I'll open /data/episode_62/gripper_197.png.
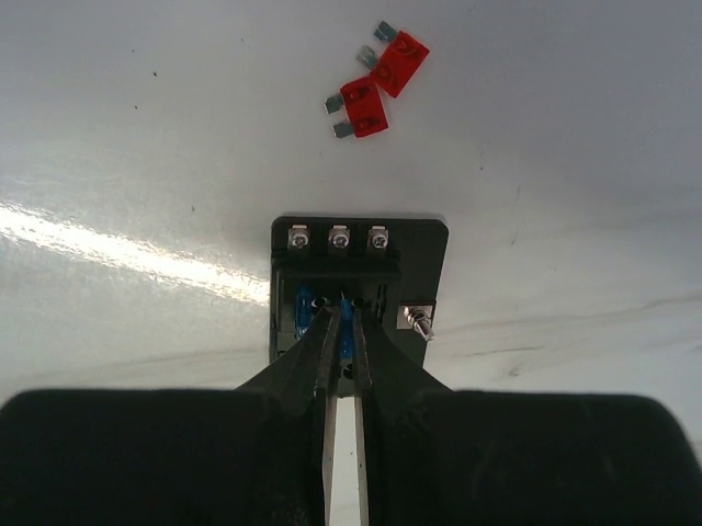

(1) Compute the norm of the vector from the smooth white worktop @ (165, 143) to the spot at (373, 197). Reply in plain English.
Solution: The straight-line distance between the smooth white worktop @ (165, 143) and the spot at (373, 197) is 0.076 m.
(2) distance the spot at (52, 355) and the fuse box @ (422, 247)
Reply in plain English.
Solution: The estimated distance from the fuse box @ (422, 247) to the spot at (52, 355) is 0.154 m.
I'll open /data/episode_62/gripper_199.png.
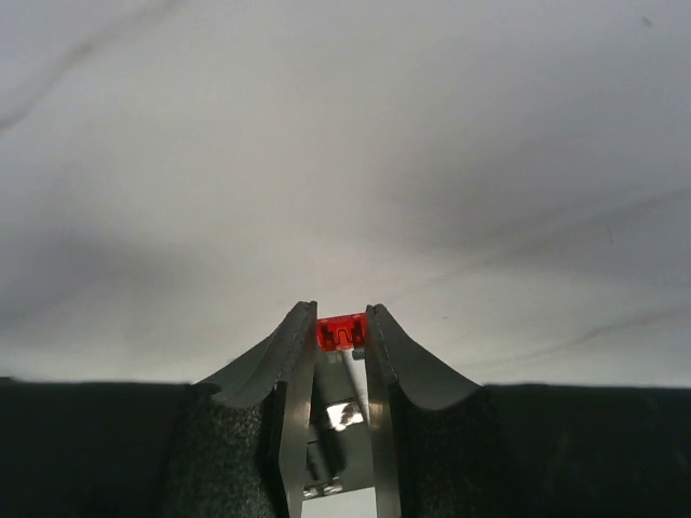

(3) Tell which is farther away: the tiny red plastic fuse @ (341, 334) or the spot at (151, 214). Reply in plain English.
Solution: Seen from the camera, of the tiny red plastic fuse @ (341, 334) and the spot at (151, 214) the further one is the spot at (151, 214).
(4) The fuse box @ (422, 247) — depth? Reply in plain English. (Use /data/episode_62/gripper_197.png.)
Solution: The fuse box @ (422, 247) lies at roughly 0.176 m from the camera.
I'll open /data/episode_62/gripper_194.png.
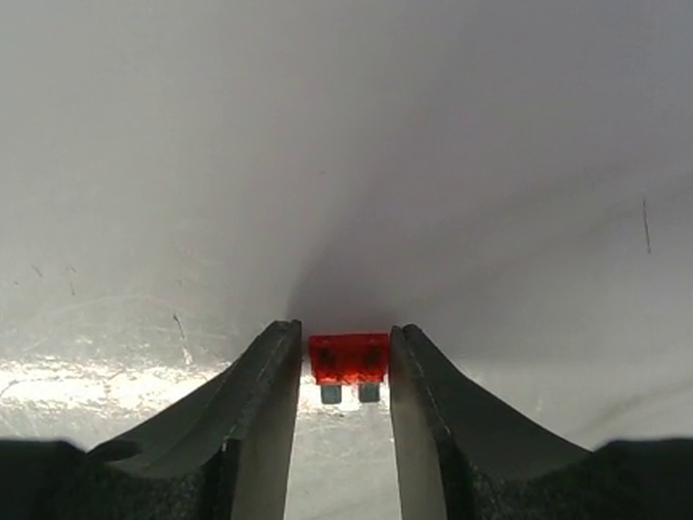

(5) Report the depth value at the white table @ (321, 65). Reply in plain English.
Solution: The camera sees the white table @ (321, 65) at a depth of 0.132 m.
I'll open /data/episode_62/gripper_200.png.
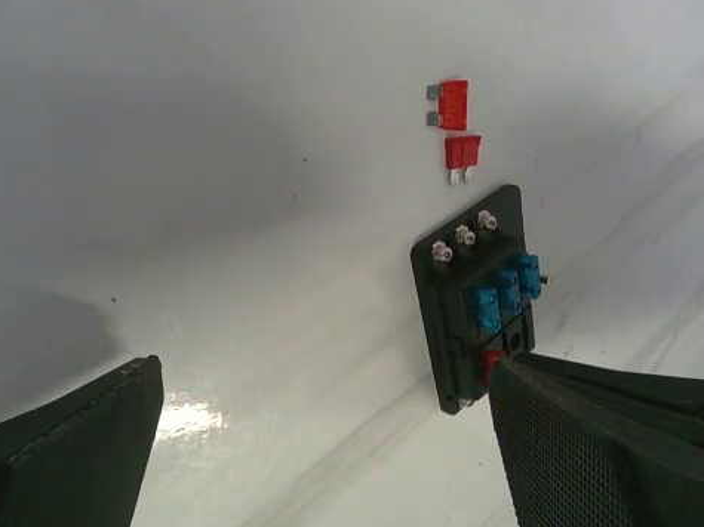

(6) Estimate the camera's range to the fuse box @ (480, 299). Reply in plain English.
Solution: The distance from the camera to the fuse box @ (480, 299) comes out to 0.234 m.
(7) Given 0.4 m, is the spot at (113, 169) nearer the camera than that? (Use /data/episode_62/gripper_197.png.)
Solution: Yes.
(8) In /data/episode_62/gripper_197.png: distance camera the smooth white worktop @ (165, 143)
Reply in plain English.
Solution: From where the picture was taken, the smooth white worktop @ (165, 143) is about 0.144 m away.
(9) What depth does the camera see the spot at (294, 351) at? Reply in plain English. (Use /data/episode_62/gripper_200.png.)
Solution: In camera coordinates, the spot at (294, 351) has a depth of 0.197 m.
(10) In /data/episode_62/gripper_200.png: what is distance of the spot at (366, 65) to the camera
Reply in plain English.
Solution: Relative to the camera, the spot at (366, 65) sits at a depth of 0.198 m.
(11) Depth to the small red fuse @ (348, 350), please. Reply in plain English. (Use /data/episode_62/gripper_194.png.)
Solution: The small red fuse @ (348, 350) is at a depth of 0.148 m.
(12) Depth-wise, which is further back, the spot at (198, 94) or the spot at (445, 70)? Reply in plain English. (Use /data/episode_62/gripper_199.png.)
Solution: Between the spot at (445, 70) and the spot at (198, 94), the one that lies farther from the camera is the spot at (198, 94).
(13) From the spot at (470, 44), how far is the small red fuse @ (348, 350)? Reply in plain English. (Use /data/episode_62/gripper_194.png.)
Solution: The actual distance between the spot at (470, 44) and the small red fuse @ (348, 350) is close to 0.073 m.
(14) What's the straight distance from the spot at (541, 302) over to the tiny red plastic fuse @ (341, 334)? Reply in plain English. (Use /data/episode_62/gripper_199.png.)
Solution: A string stretched from the spot at (541, 302) to the tiny red plastic fuse @ (341, 334) would measure 0.110 m.
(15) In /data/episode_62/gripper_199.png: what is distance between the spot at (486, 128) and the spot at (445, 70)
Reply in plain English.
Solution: The direct distance between the spot at (486, 128) and the spot at (445, 70) works out to 0.035 m.
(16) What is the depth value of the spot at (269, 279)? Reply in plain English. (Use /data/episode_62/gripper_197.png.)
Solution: The range from the camera to the spot at (269, 279) is 0.174 m.
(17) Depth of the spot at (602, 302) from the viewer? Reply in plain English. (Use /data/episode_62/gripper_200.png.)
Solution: The image puts the spot at (602, 302) at a depth of 0.362 m.
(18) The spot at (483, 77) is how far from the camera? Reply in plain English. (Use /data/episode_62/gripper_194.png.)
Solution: The spot at (483, 77) appears at a camera distance of 0.133 m.
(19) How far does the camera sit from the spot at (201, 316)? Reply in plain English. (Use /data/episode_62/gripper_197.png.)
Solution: Measured from the camera, the spot at (201, 316) is 0.175 m away.
